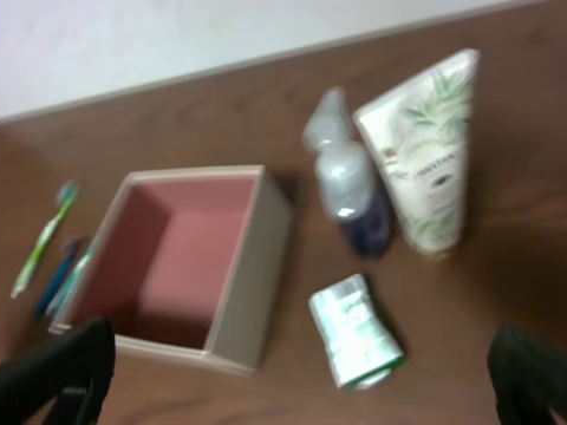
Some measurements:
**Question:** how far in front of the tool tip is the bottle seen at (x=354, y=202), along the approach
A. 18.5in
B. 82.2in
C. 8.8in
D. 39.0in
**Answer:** C. 8.8in

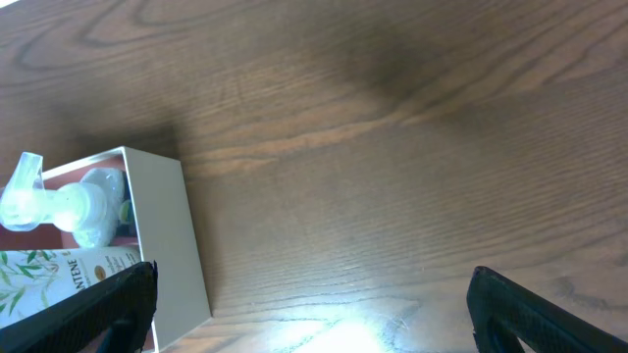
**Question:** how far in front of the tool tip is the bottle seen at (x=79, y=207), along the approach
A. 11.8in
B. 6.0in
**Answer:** B. 6.0in

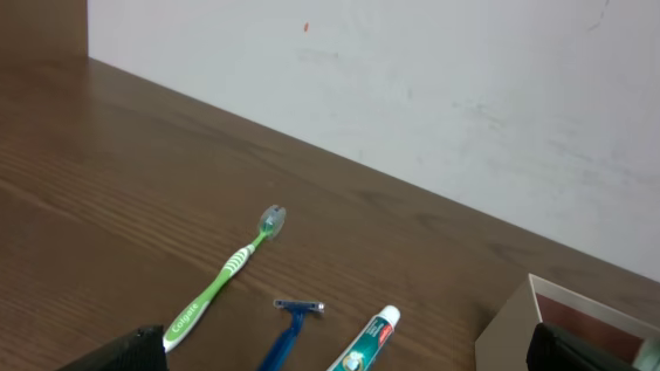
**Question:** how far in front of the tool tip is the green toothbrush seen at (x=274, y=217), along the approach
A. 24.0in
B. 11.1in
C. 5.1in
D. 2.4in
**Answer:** B. 11.1in

